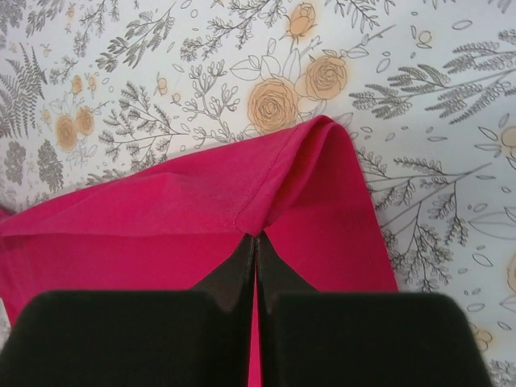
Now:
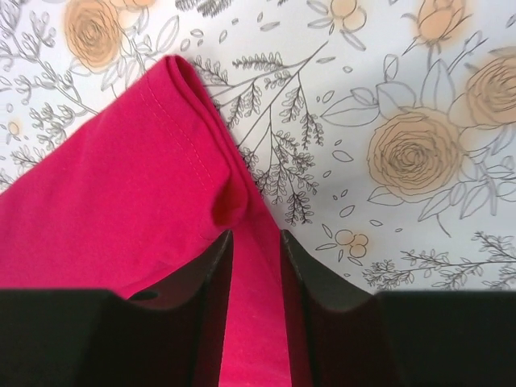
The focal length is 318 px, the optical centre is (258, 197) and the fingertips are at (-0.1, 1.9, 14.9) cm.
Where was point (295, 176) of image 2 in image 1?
[430, 265]
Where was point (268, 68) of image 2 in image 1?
[427, 171]
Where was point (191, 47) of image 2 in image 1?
[358, 139]
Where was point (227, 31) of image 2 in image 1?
[395, 134]
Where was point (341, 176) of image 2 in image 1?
[477, 276]
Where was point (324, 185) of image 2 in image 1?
[457, 279]
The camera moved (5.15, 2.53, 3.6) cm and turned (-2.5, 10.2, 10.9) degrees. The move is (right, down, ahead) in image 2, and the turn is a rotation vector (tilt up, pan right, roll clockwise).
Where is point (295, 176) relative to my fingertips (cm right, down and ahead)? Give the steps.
Same point in image 1: (430, 265)
Lens distortion: small
With the camera's turn undone = (430, 265) rotated by (2.5, -10.2, -10.9) degrees = (370, 220)
Shift in x = 370 - 295 = 75 px
Pixels from centre = 370 - 258 = 112 px
Depth = (focal length * move right - pixels from centre * move ahead) / shift = (318 * 5.15 - 112 * 3.6) / 75 = (1637.7 - 403.2) / 75 = 1234.5 / 75 = 16.5 cm
Right of the camera = (x - centre x) * depth / focal length = (295 - 258) * 16.5 / 318 = 1.9 cm
Down from the camera = (y - centre y) * depth / focal length = (176 - 197) * 16.5 / 318 = -1.1 cm
From the fingertips = (right, down, depth) - fingertips = (1.9, -1.1, 16.5) - (-0.1, 1.9, 14.9) = (2.0, -3.0, 1.6) cm
Between the fingers? no
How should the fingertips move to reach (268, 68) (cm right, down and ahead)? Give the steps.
Same point in image 1: (427, 171)
Lens distortion: small
With the camera's turn undone = (427, 171) rotated by (2.5, -10.2, -10.9) degrees = (353, 135)
Shift in x = 353 - 268 = 85 px
Pixels from centre = 353 - 258 = 95 px
Depth = (focal length * move right - pixels from centre * move ahead) / shift = (318 * 5.15 - 95 * 3.6) / 85 = (1637.7 - 342) / 85 = 1295.7 / 85 = 15.2 cm
Right of the camera = (x - centre x) * depth / focal length = (268 - 258) * 15.2 / 318 = 0.5 cm
Down from the camera = (y - centre y) * depth / focal length = (68 - 197) * 15.2 / 318 = -6.2 cm
From the fingertips = (right, down, depth) - fingertips = (0.5, -6.2, 15.2) - (-0.1, 1.9, 14.9) = (0.6, -8.1, 0.3) cm
Between the fingers? no
